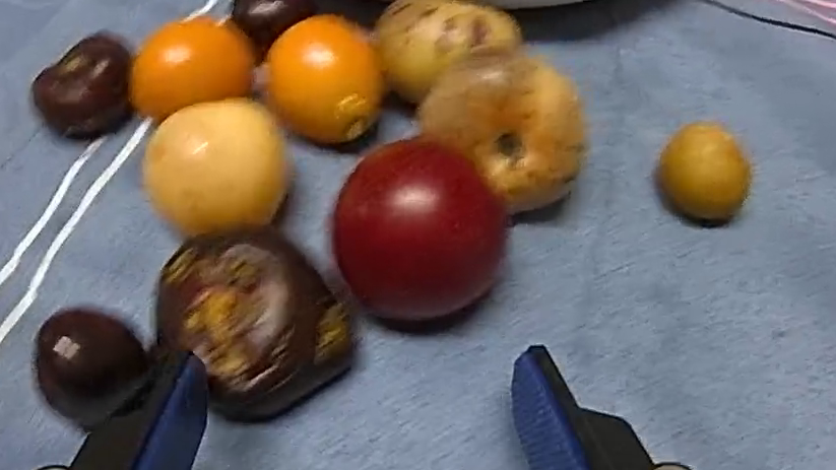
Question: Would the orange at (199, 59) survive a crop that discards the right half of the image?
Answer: Yes.

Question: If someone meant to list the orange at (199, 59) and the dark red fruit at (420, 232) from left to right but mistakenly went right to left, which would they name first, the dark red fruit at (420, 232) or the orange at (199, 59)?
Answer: The dark red fruit.

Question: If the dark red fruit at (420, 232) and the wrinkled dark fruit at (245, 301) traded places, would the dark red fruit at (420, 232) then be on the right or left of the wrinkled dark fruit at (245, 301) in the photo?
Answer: Left.

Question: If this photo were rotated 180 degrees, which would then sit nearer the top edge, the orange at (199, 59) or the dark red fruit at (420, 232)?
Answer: The dark red fruit.

